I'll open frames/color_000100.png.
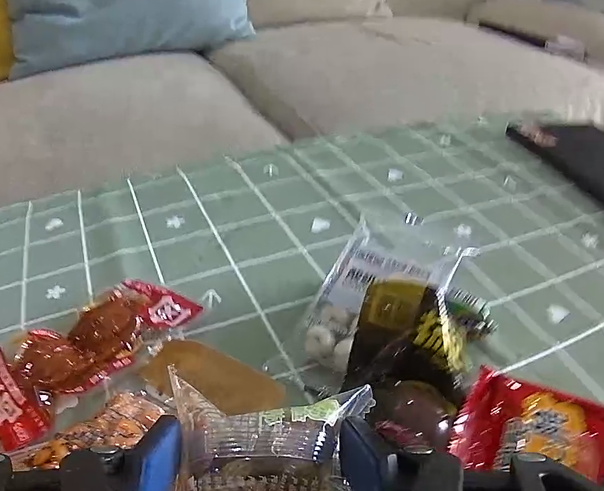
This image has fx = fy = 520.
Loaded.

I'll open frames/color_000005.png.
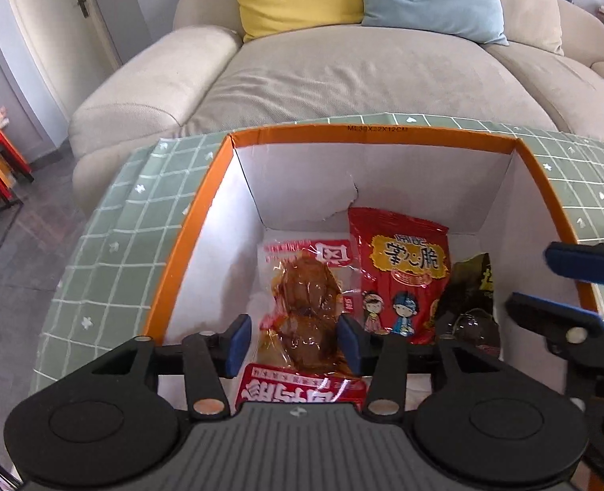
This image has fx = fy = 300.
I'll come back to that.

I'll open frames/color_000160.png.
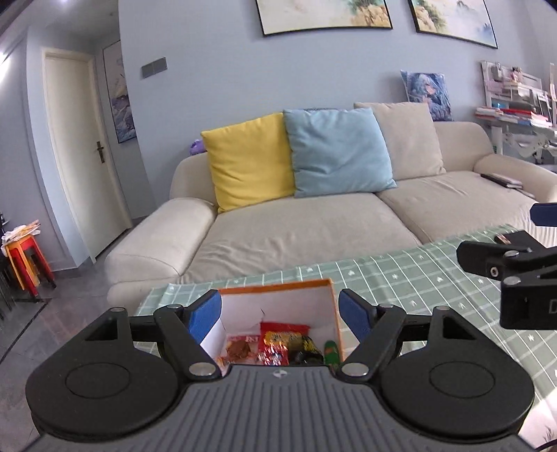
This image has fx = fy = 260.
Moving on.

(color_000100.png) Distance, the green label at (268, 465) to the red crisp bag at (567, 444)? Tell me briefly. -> That's roughly 13.4 cm.
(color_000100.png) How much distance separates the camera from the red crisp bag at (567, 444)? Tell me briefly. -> 18.2 cm from the camera.
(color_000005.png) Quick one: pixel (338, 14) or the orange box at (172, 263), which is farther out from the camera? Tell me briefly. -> Farther: pixel (338, 14)
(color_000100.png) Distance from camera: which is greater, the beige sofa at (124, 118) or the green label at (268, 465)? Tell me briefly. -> That would be the beige sofa.
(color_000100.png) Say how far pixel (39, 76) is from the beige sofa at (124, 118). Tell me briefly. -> My estimate is 32.8 cm.
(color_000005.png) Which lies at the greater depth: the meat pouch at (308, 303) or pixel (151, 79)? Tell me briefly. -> Pixel (151, 79) sits farther back.
